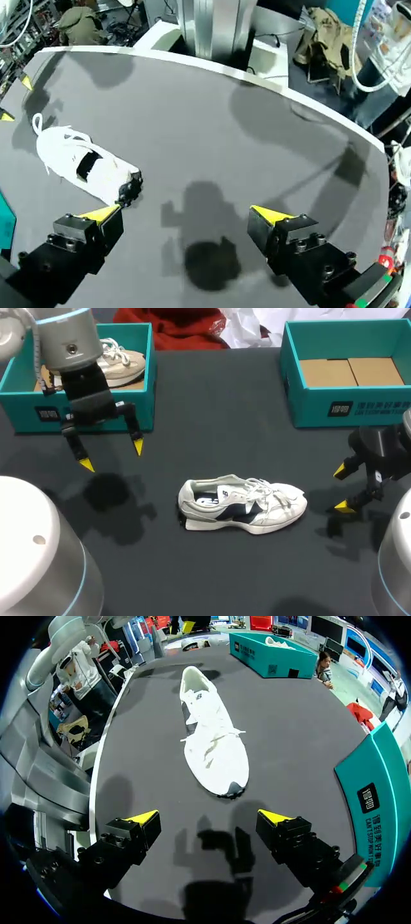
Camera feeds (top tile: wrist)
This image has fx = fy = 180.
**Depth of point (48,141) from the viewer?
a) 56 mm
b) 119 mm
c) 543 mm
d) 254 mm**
d

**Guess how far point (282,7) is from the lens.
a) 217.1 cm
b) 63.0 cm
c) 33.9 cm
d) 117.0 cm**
b

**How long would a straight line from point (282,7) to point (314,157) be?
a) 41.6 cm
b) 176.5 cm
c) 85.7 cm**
c

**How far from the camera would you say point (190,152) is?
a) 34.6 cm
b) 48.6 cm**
a

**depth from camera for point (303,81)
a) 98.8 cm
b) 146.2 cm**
b

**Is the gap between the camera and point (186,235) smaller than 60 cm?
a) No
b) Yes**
b

